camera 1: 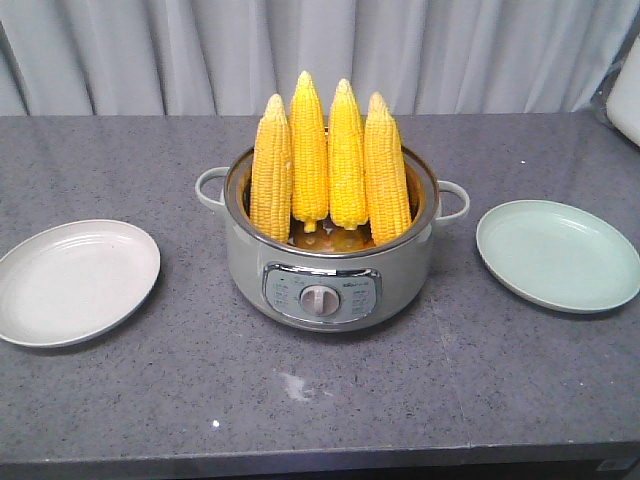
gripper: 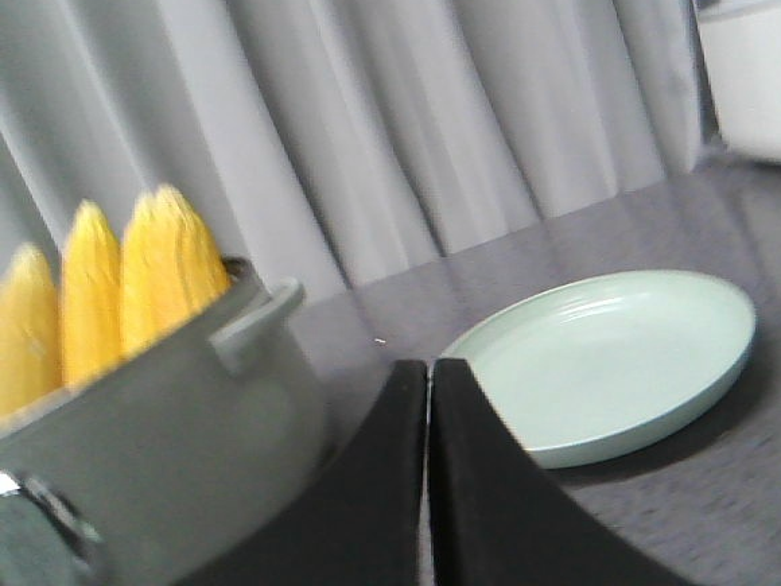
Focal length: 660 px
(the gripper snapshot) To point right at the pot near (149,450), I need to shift 134 millimetres left and 141 millimetres down.
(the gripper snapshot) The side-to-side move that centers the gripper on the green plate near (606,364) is 112 millimetres right.
